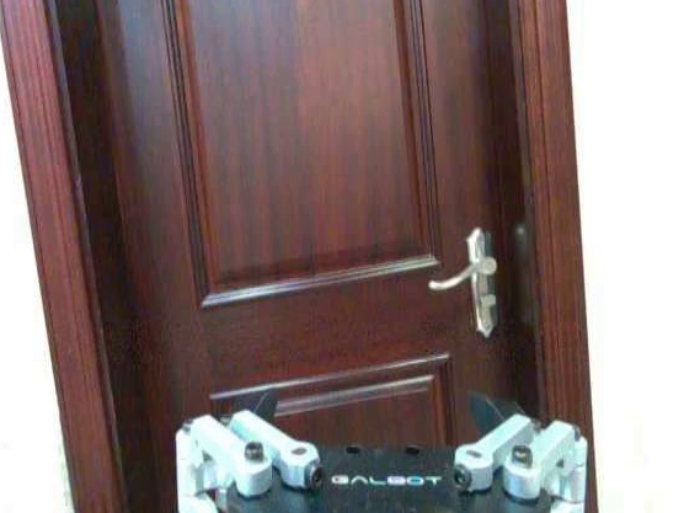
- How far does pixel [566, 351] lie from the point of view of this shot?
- ~61.2 centimetres
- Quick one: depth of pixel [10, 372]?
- ~65.6 centimetres
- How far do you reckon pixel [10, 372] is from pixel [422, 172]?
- ~73.0 centimetres
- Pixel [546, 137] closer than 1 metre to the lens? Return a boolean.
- true
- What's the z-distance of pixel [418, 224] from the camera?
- ~73.3 centimetres
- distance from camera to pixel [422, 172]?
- ~72.9 centimetres
